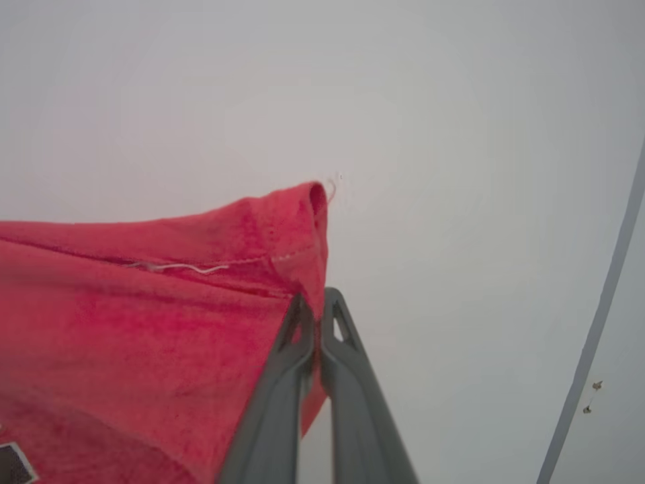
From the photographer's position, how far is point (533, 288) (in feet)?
1.023

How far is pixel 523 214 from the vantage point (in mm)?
308

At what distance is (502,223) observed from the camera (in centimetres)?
30.9

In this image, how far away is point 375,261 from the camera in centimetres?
33.6

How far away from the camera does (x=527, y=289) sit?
1.025 ft

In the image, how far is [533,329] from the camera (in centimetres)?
32.6
